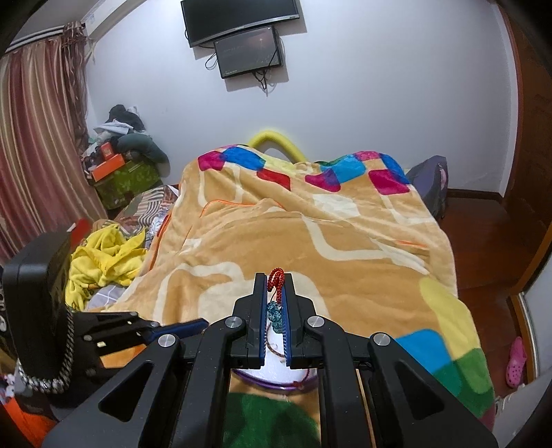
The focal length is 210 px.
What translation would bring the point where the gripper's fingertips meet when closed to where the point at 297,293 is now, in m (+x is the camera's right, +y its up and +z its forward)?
(0.036, -0.049, 0.138)

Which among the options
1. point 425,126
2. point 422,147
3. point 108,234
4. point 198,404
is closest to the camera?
point 198,404

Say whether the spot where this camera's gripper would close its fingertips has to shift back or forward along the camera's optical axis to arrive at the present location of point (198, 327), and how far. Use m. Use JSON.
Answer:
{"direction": "forward", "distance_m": 0.031}

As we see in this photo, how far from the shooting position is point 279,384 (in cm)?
14.9

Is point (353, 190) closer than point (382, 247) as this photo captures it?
No

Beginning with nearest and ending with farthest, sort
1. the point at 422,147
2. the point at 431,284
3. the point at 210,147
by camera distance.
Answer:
1. the point at 431,284
2. the point at 422,147
3. the point at 210,147

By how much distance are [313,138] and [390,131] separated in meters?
0.53

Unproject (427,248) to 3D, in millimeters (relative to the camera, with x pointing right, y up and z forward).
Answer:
(334, -44, 355)

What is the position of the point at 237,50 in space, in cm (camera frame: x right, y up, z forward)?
(-18.6, 106.6, 93.8)

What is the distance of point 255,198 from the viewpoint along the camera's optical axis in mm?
550

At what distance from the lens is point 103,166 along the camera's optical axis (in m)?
1.16

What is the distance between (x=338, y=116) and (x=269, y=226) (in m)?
1.16

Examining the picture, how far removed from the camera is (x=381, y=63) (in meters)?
0.86

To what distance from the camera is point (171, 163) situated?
1633 mm

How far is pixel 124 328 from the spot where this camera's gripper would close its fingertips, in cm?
12.7

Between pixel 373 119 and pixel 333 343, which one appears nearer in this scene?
pixel 333 343

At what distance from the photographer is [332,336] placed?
0.07 meters

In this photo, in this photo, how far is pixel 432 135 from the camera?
1.03 meters

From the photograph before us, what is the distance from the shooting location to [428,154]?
1117 millimetres

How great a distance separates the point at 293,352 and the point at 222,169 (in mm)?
602

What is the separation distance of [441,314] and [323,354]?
0.764 feet

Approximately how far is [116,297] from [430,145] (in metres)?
1.83

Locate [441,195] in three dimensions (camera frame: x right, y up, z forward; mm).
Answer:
(1050, 196, 974)

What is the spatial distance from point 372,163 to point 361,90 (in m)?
0.79

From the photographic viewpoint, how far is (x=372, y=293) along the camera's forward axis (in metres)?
0.24

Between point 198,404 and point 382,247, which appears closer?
point 198,404

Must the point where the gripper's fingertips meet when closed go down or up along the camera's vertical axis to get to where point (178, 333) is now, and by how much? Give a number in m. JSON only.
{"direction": "down", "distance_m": 0.049}
